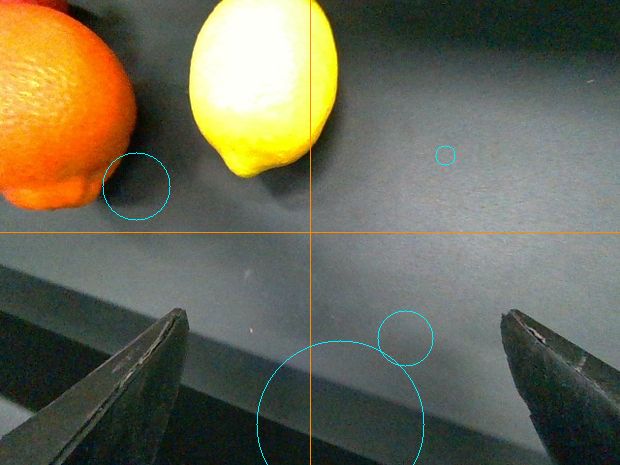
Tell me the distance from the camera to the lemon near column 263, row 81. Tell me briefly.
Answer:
0.14 m, roughly.
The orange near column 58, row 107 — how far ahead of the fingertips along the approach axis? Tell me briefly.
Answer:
0.09 m or so.
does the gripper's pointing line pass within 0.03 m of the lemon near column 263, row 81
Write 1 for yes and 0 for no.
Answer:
0
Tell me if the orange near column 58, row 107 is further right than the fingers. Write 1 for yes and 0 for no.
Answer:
0
